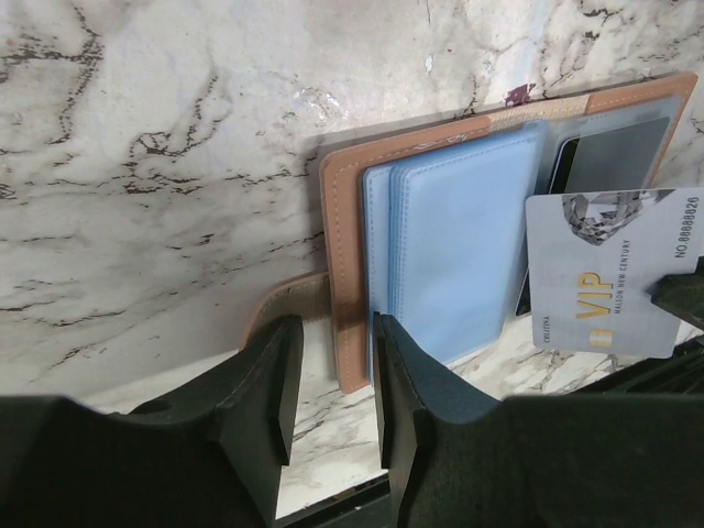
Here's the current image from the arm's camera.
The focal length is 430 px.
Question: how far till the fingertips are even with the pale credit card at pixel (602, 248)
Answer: 2.6cm

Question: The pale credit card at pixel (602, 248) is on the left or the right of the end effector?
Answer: right

